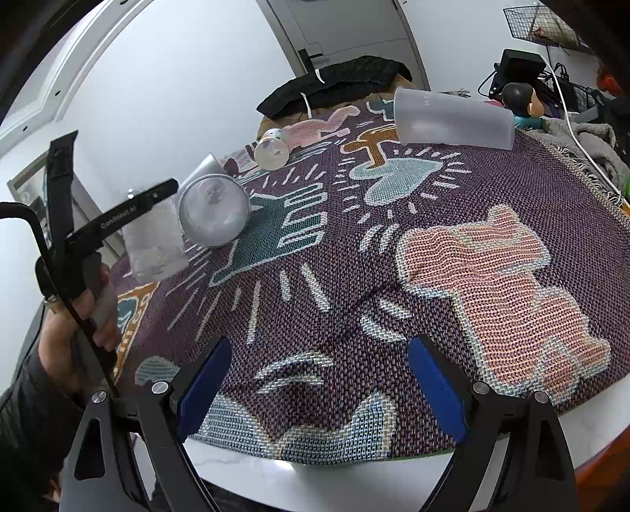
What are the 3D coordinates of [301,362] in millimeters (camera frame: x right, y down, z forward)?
(-10, 53, 134)

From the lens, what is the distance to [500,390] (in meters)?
0.080

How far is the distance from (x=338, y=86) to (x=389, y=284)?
0.703 meters

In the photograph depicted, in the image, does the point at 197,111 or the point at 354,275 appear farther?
the point at 197,111

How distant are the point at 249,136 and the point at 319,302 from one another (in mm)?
1864

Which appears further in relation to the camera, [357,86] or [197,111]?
[197,111]

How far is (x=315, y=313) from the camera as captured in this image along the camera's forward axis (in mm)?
155

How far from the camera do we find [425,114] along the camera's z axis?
0.229m

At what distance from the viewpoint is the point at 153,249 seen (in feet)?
0.651

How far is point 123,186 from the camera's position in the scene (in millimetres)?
1811

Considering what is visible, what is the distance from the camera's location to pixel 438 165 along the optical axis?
0.749 ft

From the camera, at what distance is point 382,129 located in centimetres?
37.5

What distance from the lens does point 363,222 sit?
0.659ft

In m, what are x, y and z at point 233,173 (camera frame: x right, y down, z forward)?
(-0.205, -0.232, 0.523)

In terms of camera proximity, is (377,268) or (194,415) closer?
(194,415)

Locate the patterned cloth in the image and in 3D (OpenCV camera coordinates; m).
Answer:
(492,276), at (0.106, 0.003, 0.121)

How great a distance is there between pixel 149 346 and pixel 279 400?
0.585 ft

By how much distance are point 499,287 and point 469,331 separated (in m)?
0.036
